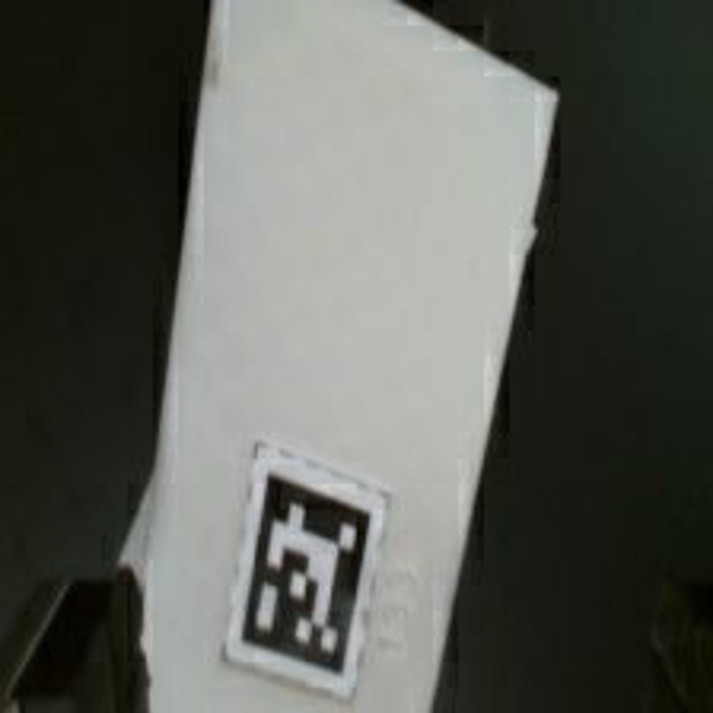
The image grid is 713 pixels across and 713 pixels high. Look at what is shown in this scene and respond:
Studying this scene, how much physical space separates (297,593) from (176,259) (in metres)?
0.178

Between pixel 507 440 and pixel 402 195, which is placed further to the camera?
pixel 507 440

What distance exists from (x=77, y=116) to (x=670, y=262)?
0.305 m

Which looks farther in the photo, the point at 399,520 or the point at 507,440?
the point at 507,440

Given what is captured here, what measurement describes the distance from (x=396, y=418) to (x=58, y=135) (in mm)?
212

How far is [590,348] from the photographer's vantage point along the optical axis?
279 millimetres

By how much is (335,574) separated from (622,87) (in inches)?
9.46

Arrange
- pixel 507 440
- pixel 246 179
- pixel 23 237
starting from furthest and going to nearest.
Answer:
pixel 507 440
pixel 23 237
pixel 246 179

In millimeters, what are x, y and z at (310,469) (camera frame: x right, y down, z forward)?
(-9, 12, 90)

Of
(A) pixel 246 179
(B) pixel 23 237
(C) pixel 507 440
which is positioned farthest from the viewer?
(C) pixel 507 440

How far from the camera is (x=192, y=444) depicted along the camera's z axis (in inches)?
3.42

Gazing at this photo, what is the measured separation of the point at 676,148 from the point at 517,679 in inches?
7.50

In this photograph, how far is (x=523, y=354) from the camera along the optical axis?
0.901ft

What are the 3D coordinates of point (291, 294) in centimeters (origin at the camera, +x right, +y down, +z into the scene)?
(-1.2, -0.5, 8.5)

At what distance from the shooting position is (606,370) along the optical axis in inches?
11.11

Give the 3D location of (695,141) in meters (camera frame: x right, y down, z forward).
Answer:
(0.179, -0.063, 0.270)

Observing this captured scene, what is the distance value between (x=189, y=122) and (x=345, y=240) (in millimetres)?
178

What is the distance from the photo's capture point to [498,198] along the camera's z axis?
0.284ft

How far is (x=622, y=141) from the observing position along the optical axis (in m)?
0.265

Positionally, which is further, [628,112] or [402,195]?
[628,112]

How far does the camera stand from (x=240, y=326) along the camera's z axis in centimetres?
8.5

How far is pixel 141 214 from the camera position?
240mm

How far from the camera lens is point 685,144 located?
0.270 meters
